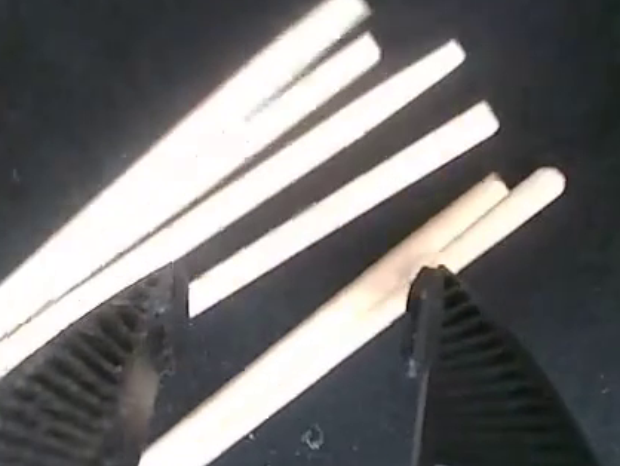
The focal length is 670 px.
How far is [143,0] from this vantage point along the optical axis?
10.5cm

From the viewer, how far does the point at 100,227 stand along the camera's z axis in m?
0.127

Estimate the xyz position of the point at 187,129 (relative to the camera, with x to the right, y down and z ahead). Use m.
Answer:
(-0.022, -0.018, 0.118)

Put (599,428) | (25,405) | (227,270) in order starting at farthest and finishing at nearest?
1. (599,428)
2. (227,270)
3. (25,405)

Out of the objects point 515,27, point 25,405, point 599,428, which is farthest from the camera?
point 599,428

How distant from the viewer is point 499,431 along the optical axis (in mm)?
91

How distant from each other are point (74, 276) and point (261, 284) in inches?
1.49

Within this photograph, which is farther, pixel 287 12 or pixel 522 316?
pixel 522 316

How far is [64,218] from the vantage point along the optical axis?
126mm

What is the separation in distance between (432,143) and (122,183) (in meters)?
0.057

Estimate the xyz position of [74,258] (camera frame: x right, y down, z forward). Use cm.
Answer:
(-4.7, 0.5, 13.1)

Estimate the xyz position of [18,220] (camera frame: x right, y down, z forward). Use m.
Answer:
(-0.056, -0.002, 0.125)

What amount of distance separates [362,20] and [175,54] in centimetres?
3.1

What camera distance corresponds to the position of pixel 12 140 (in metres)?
0.117

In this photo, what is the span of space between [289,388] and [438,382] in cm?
5.8

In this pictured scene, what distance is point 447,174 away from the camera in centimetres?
12.6

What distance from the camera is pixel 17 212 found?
12.4cm

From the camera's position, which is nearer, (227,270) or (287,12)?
(287,12)

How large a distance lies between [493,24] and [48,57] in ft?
0.242

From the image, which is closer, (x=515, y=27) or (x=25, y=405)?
(x=25, y=405)

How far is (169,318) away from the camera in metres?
0.119

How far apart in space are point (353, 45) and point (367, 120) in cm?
1.4

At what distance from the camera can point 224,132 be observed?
0.388 ft
